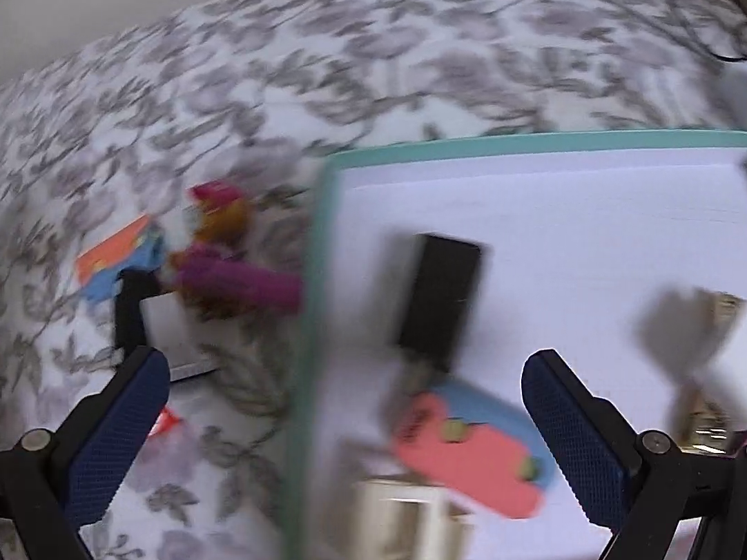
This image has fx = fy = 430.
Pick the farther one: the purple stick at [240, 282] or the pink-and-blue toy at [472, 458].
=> The purple stick
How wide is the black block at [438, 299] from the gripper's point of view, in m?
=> Roughly 0.026m
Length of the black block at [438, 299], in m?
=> Roughly 0.053m
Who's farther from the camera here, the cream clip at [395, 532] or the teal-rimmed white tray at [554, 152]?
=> The teal-rimmed white tray
